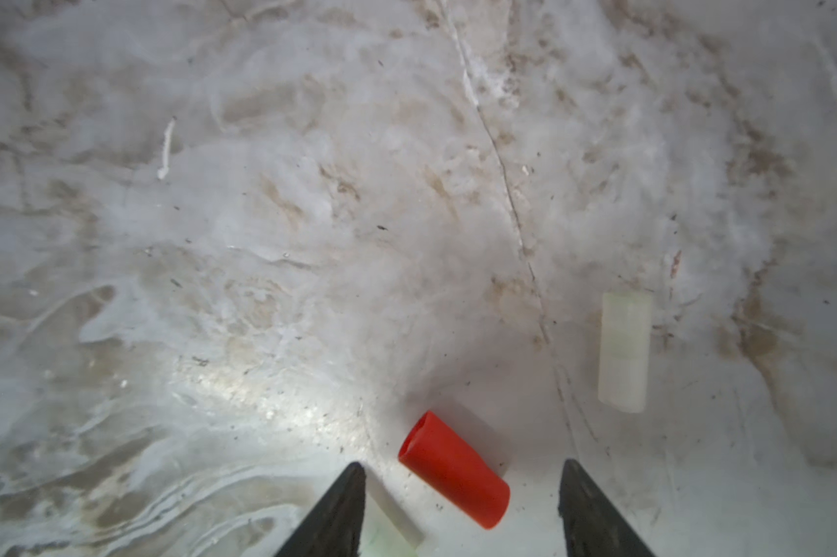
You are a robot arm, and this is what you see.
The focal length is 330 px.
Find the true width of the translucent white cap @ (x=624, y=350). Report lengths in millimeters. Roughly is fine. Answer: 18 millimeters
Between the translucent white cap @ (x=624, y=350) and the red-orange pen cap @ (x=454, y=470), how far is it? Report lengths in millimeters. Roughly is fine. Answer: 71 millimeters
From end to end, how long is the translucent white cap @ (x=624, y=350)? Report lengths in millimeters. Roughly is fine. Answer: 42 millimeters
